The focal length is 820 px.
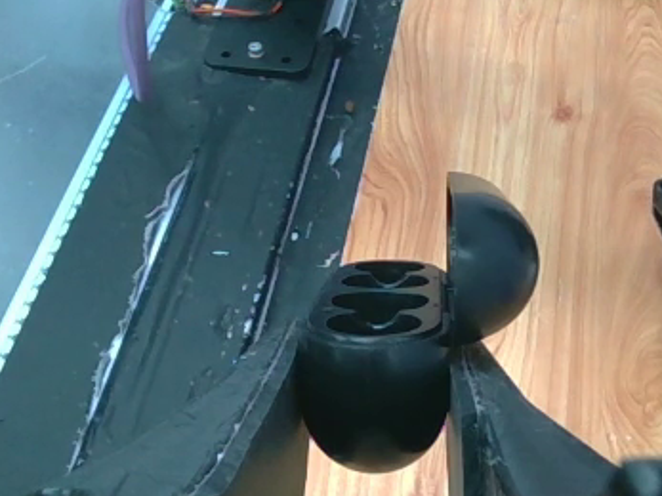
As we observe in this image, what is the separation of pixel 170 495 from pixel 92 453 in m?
0.34

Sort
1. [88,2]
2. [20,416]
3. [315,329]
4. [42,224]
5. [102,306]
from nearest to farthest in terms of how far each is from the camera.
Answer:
1. [315,329]
2. [20,416]
3. [102,306]
4. [42,224]
5. [88,2]

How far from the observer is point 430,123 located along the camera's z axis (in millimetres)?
504

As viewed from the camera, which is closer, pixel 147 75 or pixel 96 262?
pixel 96 262

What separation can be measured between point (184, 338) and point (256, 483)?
0.35 m

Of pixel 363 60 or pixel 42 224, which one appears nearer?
pixel 42 224

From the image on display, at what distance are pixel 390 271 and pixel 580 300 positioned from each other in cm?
30.6

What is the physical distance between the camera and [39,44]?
57.4 cm

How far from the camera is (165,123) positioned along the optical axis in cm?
51.7

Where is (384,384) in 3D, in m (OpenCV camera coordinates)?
(0.008, 0.019, 0.113)

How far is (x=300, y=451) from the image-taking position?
0.09m

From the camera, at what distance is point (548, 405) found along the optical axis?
386mm

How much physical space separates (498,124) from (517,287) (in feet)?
1.28

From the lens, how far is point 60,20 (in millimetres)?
587

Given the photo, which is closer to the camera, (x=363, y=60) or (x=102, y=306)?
(x=102, y=306)

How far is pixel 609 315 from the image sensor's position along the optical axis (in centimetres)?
41.1

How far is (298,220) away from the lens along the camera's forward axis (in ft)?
1.55

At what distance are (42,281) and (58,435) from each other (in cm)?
9.3

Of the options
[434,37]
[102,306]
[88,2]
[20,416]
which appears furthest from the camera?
[88,2]

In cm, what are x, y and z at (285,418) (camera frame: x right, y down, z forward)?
(-0.5, 2.2, 10.4)

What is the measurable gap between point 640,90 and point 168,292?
31.4 centimetres

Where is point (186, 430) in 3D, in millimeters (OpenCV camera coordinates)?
(-16, 20, 92)

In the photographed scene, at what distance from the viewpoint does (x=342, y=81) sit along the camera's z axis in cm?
53.7
